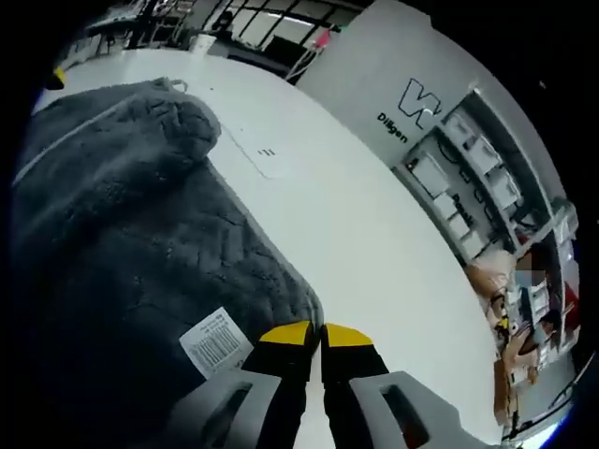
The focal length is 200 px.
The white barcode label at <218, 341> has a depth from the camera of 7.6 cm.
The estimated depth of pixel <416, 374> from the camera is 15.2 cm.
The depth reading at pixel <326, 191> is 25.4 cm.
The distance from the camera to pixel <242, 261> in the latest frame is 11.5 cm.
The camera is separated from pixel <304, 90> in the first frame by 212.5 cm.
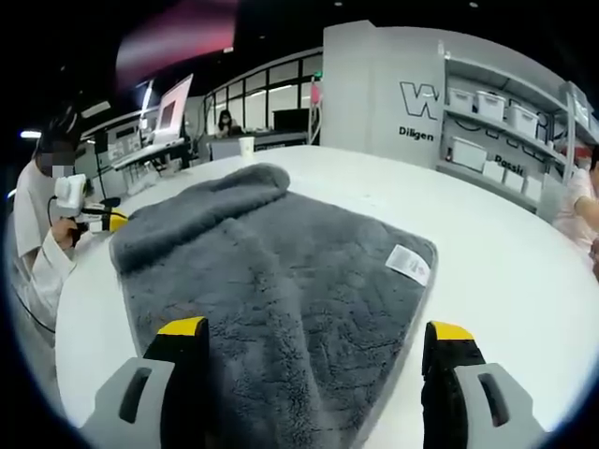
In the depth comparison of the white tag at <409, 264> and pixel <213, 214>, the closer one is the white tag at <409, 264>.
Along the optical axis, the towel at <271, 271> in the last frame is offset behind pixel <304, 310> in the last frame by 3.7 cm.
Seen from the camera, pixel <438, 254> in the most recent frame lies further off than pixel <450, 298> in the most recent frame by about 6.3 cm.
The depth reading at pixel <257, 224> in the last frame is 27.0 cm.
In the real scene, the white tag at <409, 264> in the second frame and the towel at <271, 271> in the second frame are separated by 14.6 cm, point to point.
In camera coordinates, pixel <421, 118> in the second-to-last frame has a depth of 173.5 cm.
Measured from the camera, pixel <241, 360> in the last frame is 11.0 cm away.
